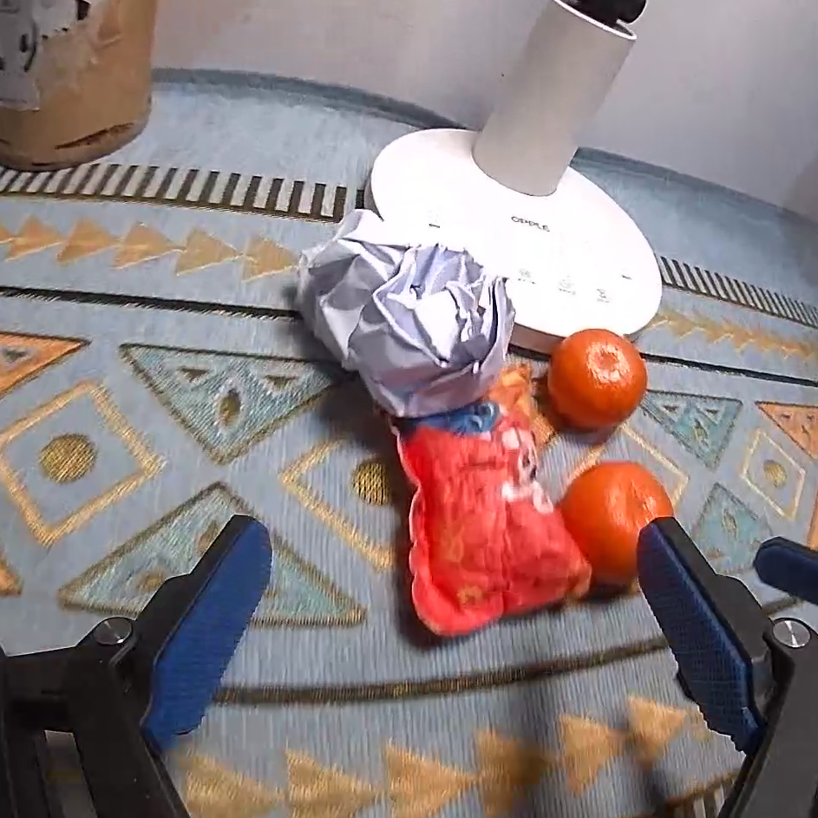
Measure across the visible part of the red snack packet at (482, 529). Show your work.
Real size: about 6.2 cm
Endpoints: (444, 414), (511, 613)
Size in pixels = sqrt((511 - 444)^2 + (613 - 414)^2) = 210 px
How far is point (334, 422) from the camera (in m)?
0.171
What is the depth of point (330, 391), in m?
0.177
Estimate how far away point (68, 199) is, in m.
0.184
